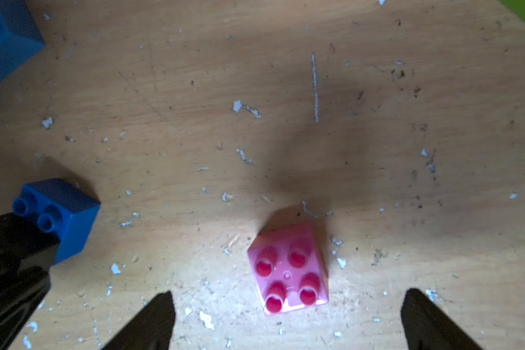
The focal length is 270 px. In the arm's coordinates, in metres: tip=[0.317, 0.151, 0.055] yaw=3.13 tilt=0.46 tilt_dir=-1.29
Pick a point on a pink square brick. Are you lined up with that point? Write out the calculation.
Pink square brick: at (285, 253)
Spot straight below the gripper: (290, 269)
Gap right in the picture ≈ -0.002 m
Gap up in the picture ≈ 0.006 m
Picture right, in the arm's axes = (cos(yaw), sin(yaw)) = (cos(3.13), sin(3.13)) = (-1.000, 0.012)
Picture up, in the arm's axes = (-sin(yaw), cos(yaw)) = (-0.012, -1.000)
Move = gap right × picture right + gap up × picture up = -0.002 × (-1.000, 0.012) + 0.006 × (-0.012, -1.000) = (0.002, -0.006) m
Target = tip + move = (0.317, 0.151) + (0.002, -0.006) = (0.319, 0.145) m
Length of the move = √(0.002² + (-0.006)²) = 0.006 m
Lined up (within 0.02 m)? 0.006 < 0.02, so yes
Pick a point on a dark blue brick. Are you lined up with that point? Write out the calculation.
Dark blue brick: at (50, 203)
Spot straight below the gripper: (290, 269)
Gap right in the picture ≈ -0.125 m
Gap up in the picture ≈ 0.024 m
Picture right, in the arm's axes = (cos(yaw), sin(yaw)) = (cos(3.13), sin(3.13)) = (-1.000, 0.012)
Picture up, in the arm's axes = (-sin(yaw), cos(yaw)) = (-0.012, -1.000)
Move = gap right × picture right + gap up × picture up = -0.125 × (-1.000, 0.012) + 0.024 × (-0.012, -1.000) = (0.125, -0.026) m
Target = tip + move = (0.317, 0.151) + (0.125, -0.026) = (0.442, 0.125) m
Length of the move = √(0.125² + (-0.026)²) = 0.128 m
Lined up (within 0.02 m)? 0.128 ≥ 0.02, so no
